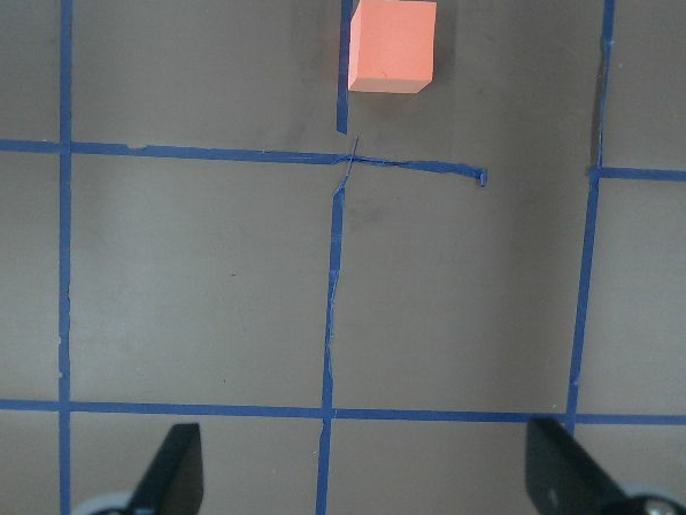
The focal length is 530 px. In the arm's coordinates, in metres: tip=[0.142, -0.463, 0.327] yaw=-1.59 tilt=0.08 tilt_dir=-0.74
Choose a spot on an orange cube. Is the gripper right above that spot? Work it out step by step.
Orange cube: pixel (391, 44)
Where the gripper would land: (318, 287)
Error right in the image ≈ 0.059 m
Error up in the image ≈ 0.199 m
Image right, in the arm's axes = (cos(yaw), sin(yaw)) = (cos(-1.59), sin(-1.59)) = (-0.019, -1.000)
Image up, in the arm's axes = (-sin(yaw), cos(yaw)) = (1.000, -0.019)
Move = error right * image right + error up * image up = 0.059 * (-0.019, -1.000) + 0.199 * (1.000, -0.019) = (0.198, -0.063) m
Target = tip + move = (0.142, -0.463) + (0.198, -0.063) = (0.340, -0.526) m
Length of the move = sqrt(0.198^2 + (-0.063)^2) = 0.208 m
Lined up (within 0.02 m)? 0.208 >= 0.02, so no
